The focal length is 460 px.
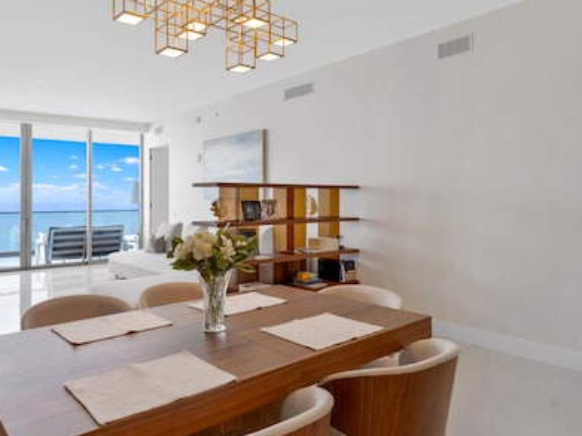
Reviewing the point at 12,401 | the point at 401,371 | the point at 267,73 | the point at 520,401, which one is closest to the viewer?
the point at 12,401

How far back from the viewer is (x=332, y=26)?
4.13 meters

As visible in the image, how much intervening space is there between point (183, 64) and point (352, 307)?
3735 mm

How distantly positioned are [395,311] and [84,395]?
158 cm

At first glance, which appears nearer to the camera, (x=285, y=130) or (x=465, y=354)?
(x=465, y=354)

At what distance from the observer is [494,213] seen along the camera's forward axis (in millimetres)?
4146

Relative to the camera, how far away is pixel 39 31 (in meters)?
3.78

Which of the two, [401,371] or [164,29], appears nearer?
[401,371]

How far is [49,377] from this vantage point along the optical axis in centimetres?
137

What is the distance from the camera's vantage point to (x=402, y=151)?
4690 mm

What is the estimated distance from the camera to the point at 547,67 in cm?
383

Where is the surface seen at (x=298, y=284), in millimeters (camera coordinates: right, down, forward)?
(45, 638, 4510)

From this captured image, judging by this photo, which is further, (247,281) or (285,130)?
(285,130)

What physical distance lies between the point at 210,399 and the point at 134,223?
328 inches

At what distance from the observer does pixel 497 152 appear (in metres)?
4.10

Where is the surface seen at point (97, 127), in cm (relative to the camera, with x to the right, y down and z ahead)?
(-357, -168, 793)

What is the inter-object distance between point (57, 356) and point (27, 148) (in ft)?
23.0

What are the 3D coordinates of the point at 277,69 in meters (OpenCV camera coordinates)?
(-0.18, -1.79, 5.44)

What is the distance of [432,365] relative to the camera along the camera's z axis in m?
1.58

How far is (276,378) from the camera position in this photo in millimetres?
1550

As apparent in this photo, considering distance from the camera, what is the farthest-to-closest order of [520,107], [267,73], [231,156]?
1. [231,156]
2. [267,73]
3. [520,107]

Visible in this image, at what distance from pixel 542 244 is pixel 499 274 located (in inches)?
16.3

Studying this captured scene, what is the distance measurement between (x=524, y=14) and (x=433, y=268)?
2252mm
